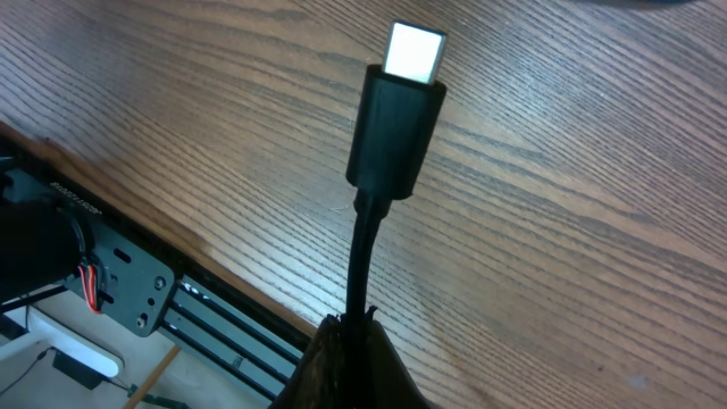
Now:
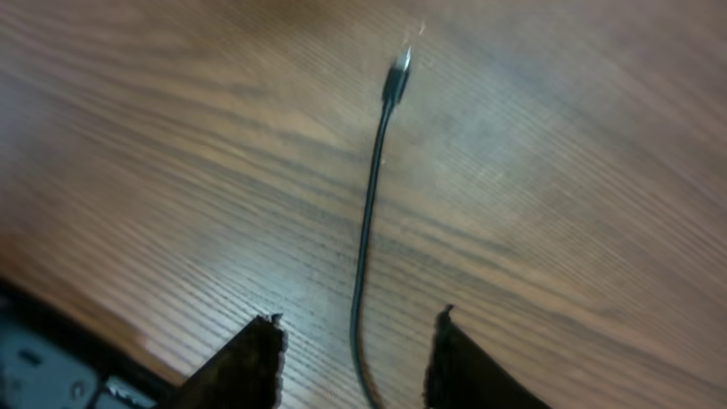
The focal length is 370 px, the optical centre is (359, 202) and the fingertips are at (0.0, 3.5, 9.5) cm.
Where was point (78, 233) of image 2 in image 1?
[152, 156]
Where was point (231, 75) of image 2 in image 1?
[275, 3]
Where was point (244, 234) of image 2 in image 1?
[290, 150]
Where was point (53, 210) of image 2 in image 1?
[131, 137]
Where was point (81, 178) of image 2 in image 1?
[151, 107]
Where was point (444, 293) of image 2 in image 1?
[476, 200]
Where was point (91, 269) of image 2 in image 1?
[163, 188]
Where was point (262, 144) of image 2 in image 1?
[304, 66]
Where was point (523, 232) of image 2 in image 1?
[555, 136]
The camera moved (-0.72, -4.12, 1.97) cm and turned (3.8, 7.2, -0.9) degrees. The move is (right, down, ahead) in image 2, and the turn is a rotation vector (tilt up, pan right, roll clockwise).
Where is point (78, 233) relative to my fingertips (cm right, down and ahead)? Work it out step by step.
Match in image 1: (152, 156)
Lens distortion: small
With the camera's turn undone = (152, 156) rotated by (-3.8, -7.2, 0.9) degrees = (88, 174)
Disparity in y = 174 - 233 = -59 px
Pixels from centre = 174 - 202 = -28 px
Depth = (focal length * move down - pixels from centre * move ahead) / disparity = (370 * (-4.12) - (-28) * 1.97) / (-59) = (-1524.4 - (-55.16)) / (-59) = -1469.24 / (-59) = 24.9 cm
Right of the camera ~ -19.2 cm
Down from the camera ~ 2.1 cm
Offset = (right, down, depth) - fingertips = (-19.2, 2.1, 24.9) - (0.0, 3.5, 9.5) = (-19.2, -1.4, 15.4) cm
Is that point where the fingertips would close? no
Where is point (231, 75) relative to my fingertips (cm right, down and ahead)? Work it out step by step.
Match in image 1: (275, 3)
Lens distortion: small
With the camera's turn undone = (275, 3) rotated by (-3.8, -7.2, 0.9) degrees = (231, 25)
Disparity in y = 25 - 75 = -50 px
Pixels from centre = 25 - 202 = -177 px
Depth = (focal length * move down - pixels from centre * move ahead) / disparity = (370 * (-4.12) - (-177) * 1.97) / (-50) = (-1524.4 - (-348.69)) / (-50) = -1175.71 / (-50) = 23.5 cm
Right of the camera = (x - centre x) * depth / focal length = (231 - 359) * 23.5 / 370 = -8.1 cm
Down from the camera = (y - centre y) * depth / focal length = (75 - 202) * 23.5 / 370 = -8.1 cm
Offset = (right, down, depth) - fingertips = (-8.1, -8.1, 23.5) - (0.0, 3.5, 9.5) = (-8.1, -11.6, 14.0) cm
Is that point where the fingertips would close? no
